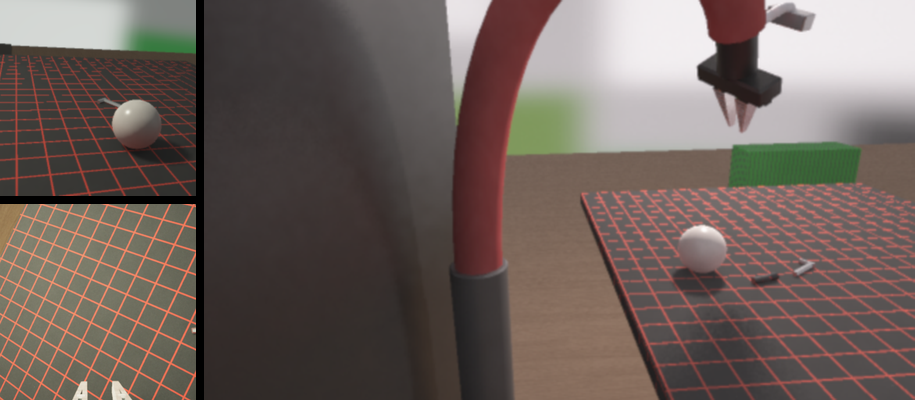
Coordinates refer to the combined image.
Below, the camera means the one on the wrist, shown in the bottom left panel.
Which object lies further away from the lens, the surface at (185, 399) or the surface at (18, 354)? surface at (18, 354)
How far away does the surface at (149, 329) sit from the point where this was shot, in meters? 0.35
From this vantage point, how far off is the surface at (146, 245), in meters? 0.37
